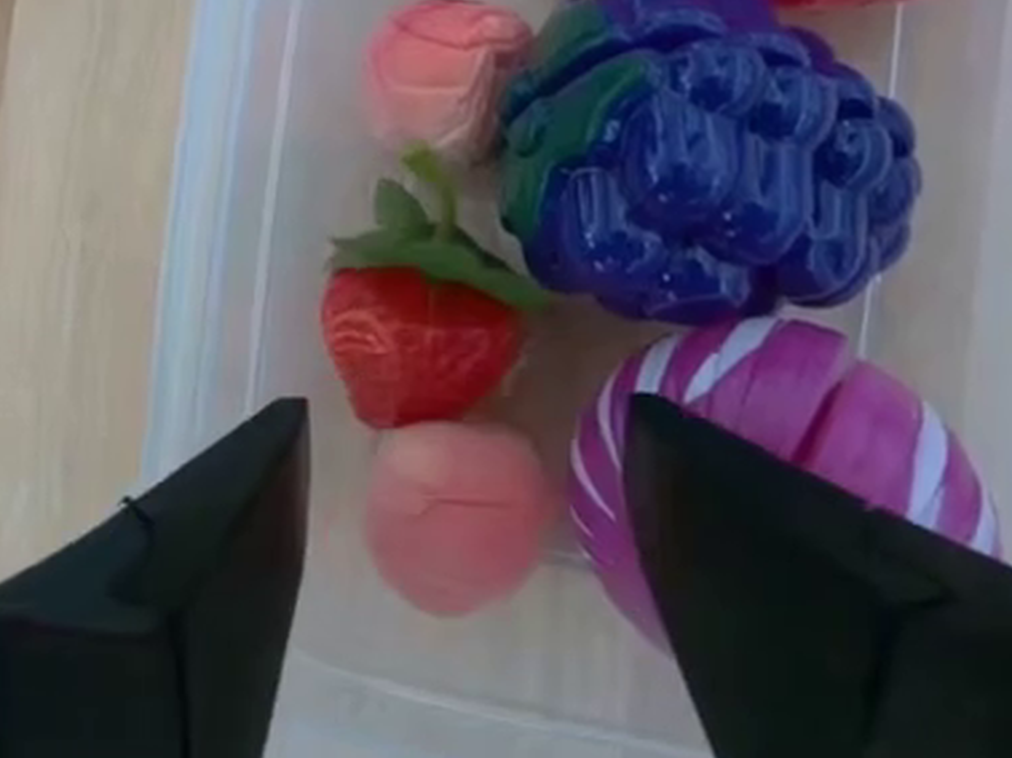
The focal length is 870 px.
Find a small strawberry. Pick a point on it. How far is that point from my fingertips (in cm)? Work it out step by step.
Where the fingertips would meet: at (464, 430), depth: about 10.9 cm
Small strawberry: at (427, 301), depth: about 12.8 cm
Forward = object depth - fingertip depth = 12.8 - 10.9 = 1.9 cm
Right of the fingertips: about -0.4 cm
Down from the fingertips: about -1.6 cm
Total distance = sqrt(forward^2 + right^2 + down^2) = sqrt(1.9^2 + (-0.4)^2 + (-1.6)^2) = 2.5 cm
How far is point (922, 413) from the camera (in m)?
0.106
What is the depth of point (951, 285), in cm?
14.2
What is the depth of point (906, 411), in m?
0.105
